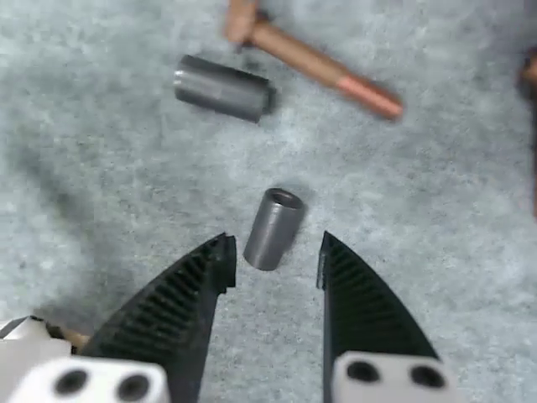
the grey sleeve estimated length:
3.7 centimetres
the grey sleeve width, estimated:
2.0 centimetres
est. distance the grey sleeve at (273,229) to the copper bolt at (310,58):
7.0 centimetres
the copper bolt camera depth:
13.8 centimetres
